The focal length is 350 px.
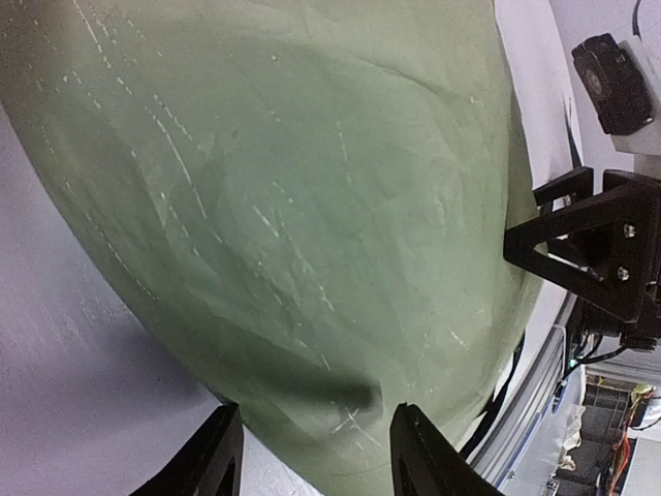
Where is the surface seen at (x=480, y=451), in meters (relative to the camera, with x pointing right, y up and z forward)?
(0.137, -0.179, 0.244)

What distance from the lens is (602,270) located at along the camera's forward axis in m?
0.173

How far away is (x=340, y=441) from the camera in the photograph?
0.407ft

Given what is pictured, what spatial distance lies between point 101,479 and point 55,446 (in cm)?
1.8

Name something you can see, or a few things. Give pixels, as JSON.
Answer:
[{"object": "paper", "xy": [311, 207]}]

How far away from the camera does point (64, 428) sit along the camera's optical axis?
2.72 inches

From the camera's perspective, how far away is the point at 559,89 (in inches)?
14.24

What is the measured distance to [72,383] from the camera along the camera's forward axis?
0.072 meters

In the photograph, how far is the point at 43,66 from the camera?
0.061 meters

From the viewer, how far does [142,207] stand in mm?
82

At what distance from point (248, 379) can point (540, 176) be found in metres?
0.311

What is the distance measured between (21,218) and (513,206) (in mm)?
238

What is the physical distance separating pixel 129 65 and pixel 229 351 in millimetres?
86

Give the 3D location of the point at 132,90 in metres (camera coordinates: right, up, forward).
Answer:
(-0.049, 0.039, 0.076)

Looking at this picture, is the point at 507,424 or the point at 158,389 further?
the point at 507,424

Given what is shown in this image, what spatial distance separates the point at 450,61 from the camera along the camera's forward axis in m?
0.167

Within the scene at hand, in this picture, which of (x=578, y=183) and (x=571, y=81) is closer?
(x=578, y=183)
